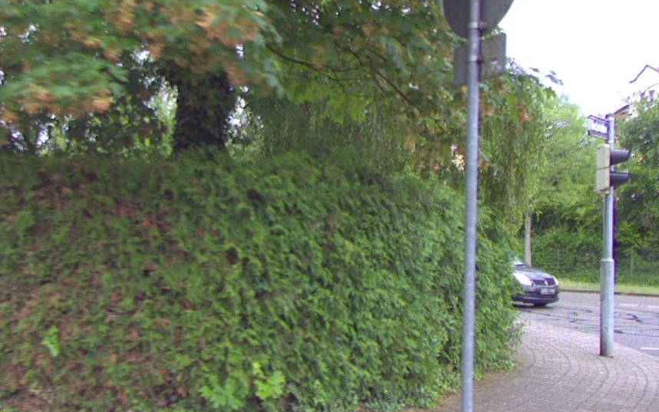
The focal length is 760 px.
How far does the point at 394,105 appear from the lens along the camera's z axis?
278 inches

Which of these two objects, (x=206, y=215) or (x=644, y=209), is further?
(x=644, y=209)

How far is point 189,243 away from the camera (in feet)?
15.9

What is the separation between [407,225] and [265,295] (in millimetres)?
1814

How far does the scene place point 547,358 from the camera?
9888 millimetres

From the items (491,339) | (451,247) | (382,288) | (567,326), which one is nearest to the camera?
(382,288)

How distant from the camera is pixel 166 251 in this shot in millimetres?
4894

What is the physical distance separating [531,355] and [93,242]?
6680 mm

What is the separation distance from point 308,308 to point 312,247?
1.40 feet

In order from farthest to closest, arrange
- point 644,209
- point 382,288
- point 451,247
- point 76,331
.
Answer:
point 644,209, point 451,247, point 382,288, point 76,331

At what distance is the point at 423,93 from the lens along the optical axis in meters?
6.30

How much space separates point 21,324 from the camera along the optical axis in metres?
4.89

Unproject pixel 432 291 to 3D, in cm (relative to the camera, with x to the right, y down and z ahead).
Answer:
(95, 78, 751)

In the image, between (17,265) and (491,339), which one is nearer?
(17,265)

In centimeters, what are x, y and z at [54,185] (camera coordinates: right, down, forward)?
(-184, -14, 490)

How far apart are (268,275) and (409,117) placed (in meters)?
2.18

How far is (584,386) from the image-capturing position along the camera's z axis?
8.18 meters

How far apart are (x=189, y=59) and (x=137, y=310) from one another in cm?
185

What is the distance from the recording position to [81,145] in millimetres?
5707

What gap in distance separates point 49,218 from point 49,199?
0.39 ft

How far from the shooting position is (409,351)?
6684 mm

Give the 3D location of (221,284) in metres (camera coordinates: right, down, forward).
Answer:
(-0.71, 0.50, 4.95)

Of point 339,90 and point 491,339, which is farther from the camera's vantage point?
point 491,339
